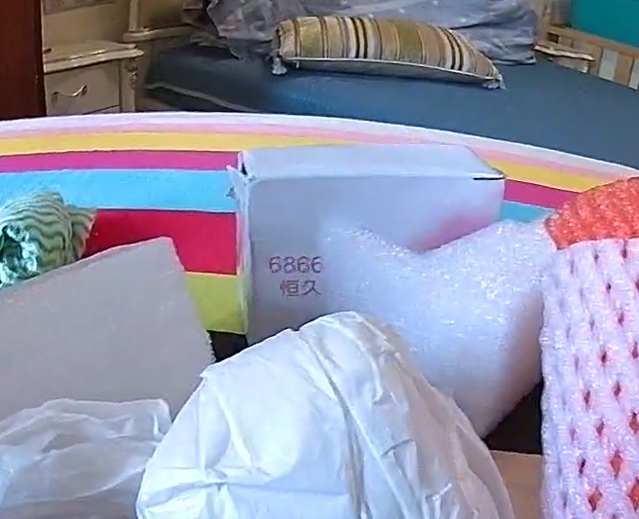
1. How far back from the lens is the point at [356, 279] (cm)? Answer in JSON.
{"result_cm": 18.3}
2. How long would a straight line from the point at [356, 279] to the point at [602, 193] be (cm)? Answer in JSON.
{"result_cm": 7.9}
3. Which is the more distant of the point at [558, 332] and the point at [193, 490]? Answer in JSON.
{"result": "point at [558, 332]"}
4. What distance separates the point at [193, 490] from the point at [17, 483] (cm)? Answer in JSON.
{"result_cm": 3.5}
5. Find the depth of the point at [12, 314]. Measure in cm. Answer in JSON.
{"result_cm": 14.5}
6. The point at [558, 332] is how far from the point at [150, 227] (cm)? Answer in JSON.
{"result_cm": 22.7}
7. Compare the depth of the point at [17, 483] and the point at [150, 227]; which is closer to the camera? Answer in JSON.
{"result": "point at [17, 483]"}
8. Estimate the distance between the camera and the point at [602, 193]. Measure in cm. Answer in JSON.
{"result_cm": 13.5}
